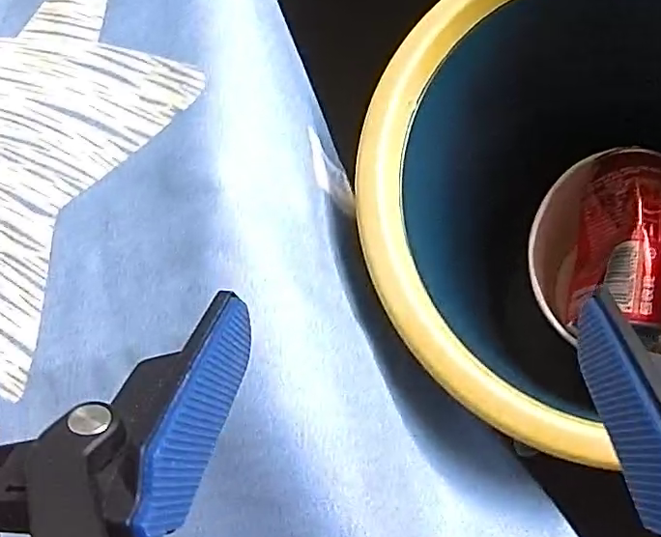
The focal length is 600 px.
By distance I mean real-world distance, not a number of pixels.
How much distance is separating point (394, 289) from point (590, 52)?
0.17 metres

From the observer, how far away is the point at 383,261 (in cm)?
21.5

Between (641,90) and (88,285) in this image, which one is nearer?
(88,285)

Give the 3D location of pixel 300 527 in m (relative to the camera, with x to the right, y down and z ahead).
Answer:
(-0.010, 0.072, 0.154)

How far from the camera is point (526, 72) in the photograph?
0.914ft

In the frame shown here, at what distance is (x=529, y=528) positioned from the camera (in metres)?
0.18

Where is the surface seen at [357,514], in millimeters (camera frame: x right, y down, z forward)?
(5, 68, 153)

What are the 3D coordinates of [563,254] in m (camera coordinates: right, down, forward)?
(0.140, -0.006, 0.340)

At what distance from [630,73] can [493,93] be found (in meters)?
0.08

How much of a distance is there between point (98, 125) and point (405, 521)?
186 millimetres

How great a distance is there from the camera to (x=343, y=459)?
0.16m

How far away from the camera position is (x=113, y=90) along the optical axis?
0.23m

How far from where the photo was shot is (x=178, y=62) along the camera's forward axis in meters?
0.22

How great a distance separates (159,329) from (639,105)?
0.903 feet

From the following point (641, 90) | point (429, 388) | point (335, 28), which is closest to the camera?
point (429, 388)

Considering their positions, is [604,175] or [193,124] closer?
[193,124]

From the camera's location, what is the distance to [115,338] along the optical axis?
19.3 cm

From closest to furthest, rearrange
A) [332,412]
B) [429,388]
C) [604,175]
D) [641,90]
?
[332,412] < [429,388] < [641,90] < [604,175]

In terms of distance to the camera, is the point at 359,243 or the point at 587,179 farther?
the point at 587,179

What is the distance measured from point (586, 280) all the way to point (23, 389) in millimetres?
287

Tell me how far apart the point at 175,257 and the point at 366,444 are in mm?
84

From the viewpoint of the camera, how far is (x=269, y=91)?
21.9 cm

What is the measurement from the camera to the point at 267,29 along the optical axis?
240 mm
